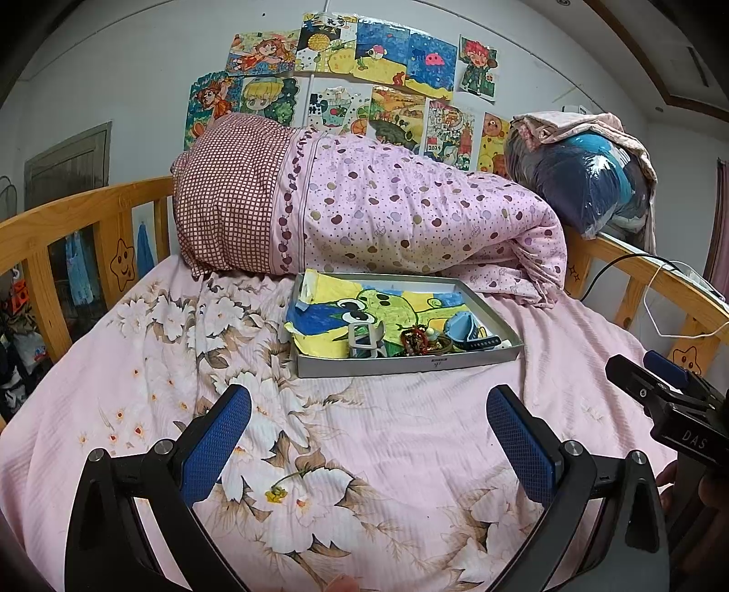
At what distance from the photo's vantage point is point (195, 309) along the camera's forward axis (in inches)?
15.11

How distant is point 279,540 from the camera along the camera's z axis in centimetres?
14.6

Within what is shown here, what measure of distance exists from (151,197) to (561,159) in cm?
101.5

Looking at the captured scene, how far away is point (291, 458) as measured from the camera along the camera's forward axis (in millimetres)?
210

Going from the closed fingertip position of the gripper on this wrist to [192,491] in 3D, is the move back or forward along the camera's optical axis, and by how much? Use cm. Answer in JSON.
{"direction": "back", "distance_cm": 7.7}

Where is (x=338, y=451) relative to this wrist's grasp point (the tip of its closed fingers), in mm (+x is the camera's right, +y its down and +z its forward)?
(-25, 100, 104)

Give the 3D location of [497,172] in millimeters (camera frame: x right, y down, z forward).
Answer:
(704, -720, 1253)

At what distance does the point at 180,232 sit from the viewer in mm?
479

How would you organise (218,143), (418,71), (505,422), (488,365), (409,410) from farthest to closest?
(418,71)
(218,143)
(488,365)
(409,410)
(505,422)

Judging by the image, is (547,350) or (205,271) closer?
(547,350)

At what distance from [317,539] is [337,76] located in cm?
137.4

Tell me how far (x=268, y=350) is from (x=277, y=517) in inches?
8.52

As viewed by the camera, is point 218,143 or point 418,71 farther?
point 418,71

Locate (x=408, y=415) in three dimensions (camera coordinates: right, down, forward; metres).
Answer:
(0.048, 0.120, 0.292)

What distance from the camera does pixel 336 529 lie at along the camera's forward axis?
163mm

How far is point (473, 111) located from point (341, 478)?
1.518m

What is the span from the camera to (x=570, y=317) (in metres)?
0.523

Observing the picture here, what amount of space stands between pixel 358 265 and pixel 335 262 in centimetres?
4.9

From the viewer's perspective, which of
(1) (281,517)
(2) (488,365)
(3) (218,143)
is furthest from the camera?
(3) (218,143)

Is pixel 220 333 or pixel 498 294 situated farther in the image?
pixel 498 294

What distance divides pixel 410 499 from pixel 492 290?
50.8 centimetres

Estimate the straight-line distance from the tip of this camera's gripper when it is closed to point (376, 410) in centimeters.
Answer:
18.0

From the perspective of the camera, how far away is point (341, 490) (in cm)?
19.0

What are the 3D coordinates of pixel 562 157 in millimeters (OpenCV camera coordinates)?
(521, -397, 526)

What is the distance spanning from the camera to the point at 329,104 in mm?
951

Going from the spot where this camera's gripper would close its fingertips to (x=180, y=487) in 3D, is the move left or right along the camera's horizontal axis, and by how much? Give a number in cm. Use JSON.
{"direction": "left", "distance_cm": 4.8}

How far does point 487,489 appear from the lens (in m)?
0.199
